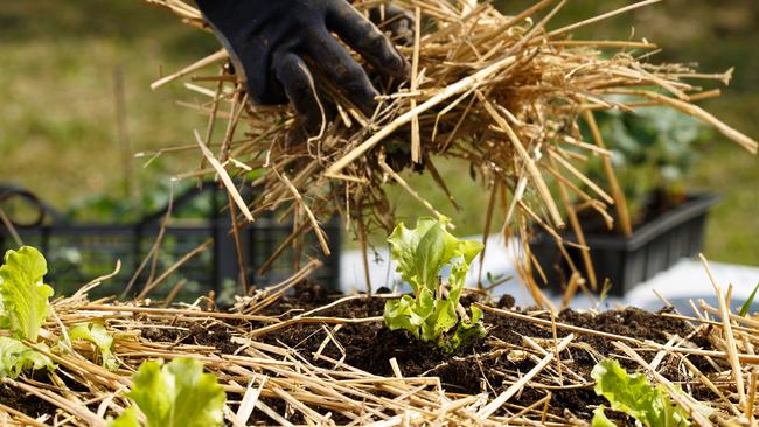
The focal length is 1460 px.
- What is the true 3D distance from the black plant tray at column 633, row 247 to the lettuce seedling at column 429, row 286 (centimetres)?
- 89.2 centimetres
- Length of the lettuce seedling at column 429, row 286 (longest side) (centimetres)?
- 11.3 centimetres
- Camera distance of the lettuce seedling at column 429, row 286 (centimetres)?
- 123.5 centimetres
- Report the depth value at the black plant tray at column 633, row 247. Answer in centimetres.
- 206.9 centimetres
